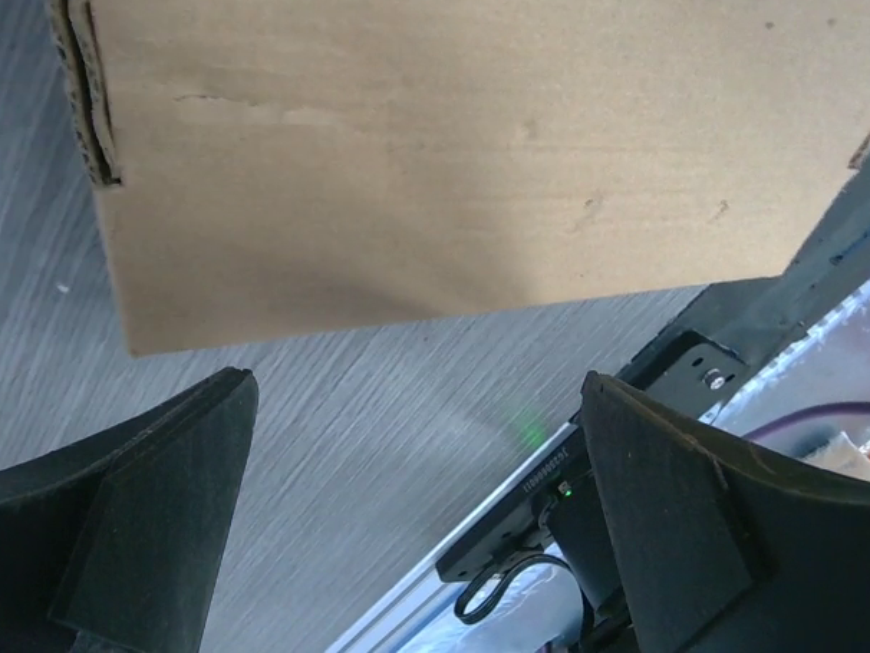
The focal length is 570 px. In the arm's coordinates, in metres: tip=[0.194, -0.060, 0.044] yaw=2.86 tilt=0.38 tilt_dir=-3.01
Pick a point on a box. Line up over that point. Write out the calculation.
Box: at (444, 137)
Going straight down, the gripper lands at: (409, 363)
Offset right in the image ~ 0.007 m
Offset up in the image ~ 0.065 m
Image right, in the arm's axes = (cos(yaw), sin(yaw)) = (cos(2.86), sin(2.86)) = (-0.961, 0.278)
Image up, in the arm's axes = (-sin(yaw), cos(yaw)) = (-0.278, -0.961)
Move = offset right * image right + offset up * image up = 0.007 * (-0.961, 0.278) + 0.065 * (-0.278, -0.961) = (-0.025, -0.061) m
Goal = tip + move = (0.194, -0.060) + (-0.025, -0.061) = (0.169, -0.121) m
Distance to move = sqrt((-0.025)**2 + (-0.061)**2) = 0.066 m
Already lined up (within 0.02 m)? 0.066 >= 0.02, so no
